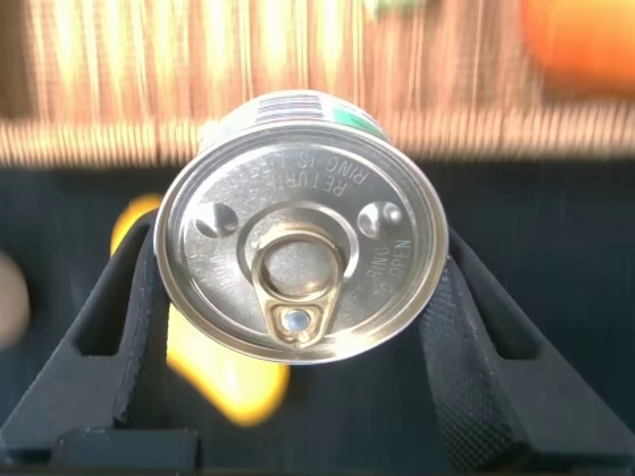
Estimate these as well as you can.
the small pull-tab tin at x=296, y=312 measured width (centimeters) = 2.2
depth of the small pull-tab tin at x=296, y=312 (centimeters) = 10.9
